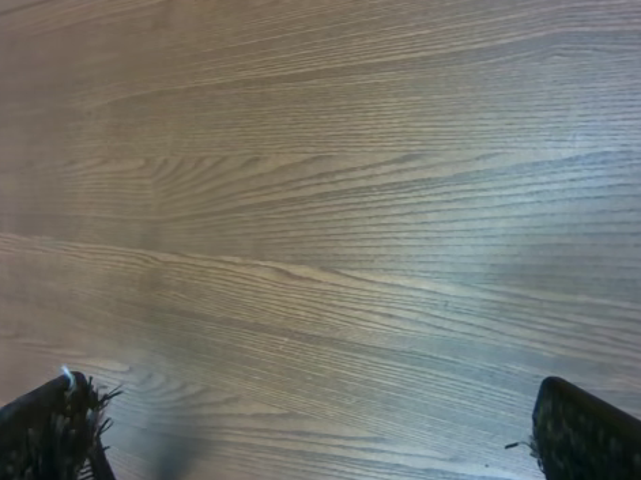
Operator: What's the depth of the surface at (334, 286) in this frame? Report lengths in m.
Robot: 0.465 m
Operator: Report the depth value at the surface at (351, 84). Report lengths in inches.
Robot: 17.9 in
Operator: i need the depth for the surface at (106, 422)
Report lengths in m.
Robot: 0.627 m
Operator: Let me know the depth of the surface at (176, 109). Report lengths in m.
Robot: 0.564 m
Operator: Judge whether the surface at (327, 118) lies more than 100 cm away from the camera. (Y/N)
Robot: N
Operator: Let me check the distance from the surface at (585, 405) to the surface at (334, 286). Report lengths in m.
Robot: 0.388 m
